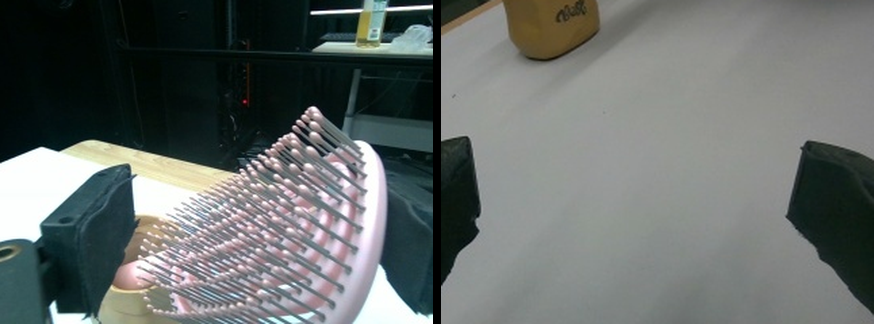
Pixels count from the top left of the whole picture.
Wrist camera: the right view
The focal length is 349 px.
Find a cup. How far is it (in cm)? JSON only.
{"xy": [547, 14], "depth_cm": 28.1}
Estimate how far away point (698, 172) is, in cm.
18.3
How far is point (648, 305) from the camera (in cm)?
13.9
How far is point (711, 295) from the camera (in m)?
0.14
